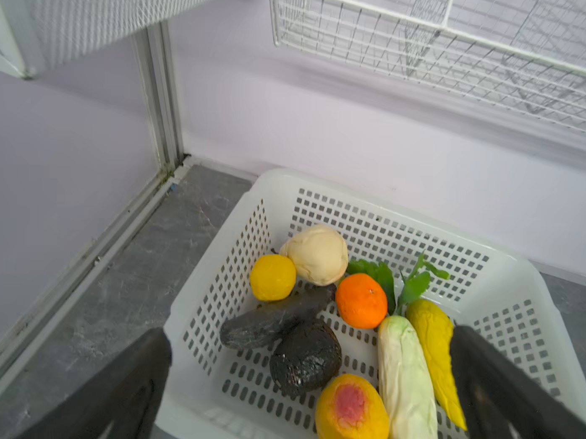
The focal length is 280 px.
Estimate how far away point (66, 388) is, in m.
0.27
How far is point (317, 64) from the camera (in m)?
0.39
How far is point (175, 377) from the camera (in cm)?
22.9
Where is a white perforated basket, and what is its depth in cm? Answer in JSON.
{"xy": [221, 400], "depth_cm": 28.6}
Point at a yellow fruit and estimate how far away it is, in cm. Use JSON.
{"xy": [272, 279], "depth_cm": 33.0}
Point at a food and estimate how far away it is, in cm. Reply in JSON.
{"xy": [317, 251], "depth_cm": 34.0}
